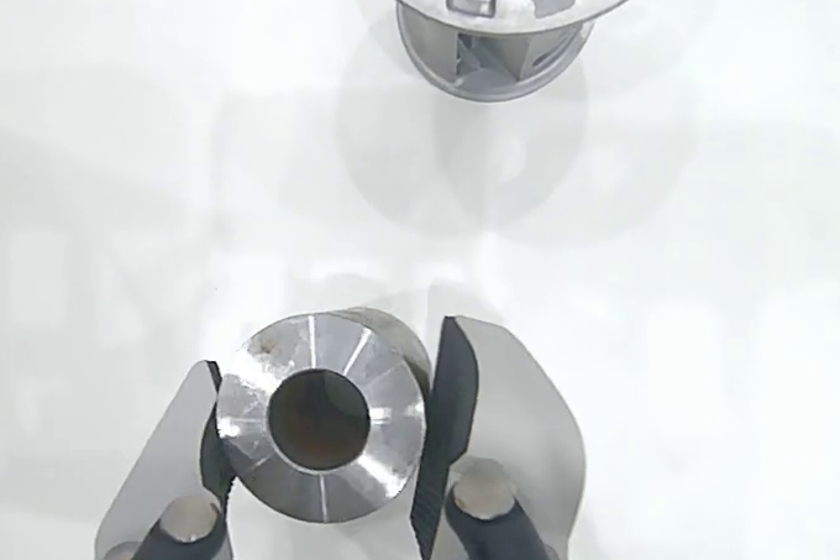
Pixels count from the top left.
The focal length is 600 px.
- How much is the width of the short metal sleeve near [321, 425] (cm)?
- 3.7 cm
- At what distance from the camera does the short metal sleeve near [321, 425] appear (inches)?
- 4.4 in
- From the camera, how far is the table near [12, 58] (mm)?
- 157 mm
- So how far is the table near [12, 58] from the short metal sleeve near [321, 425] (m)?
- 0.135 m
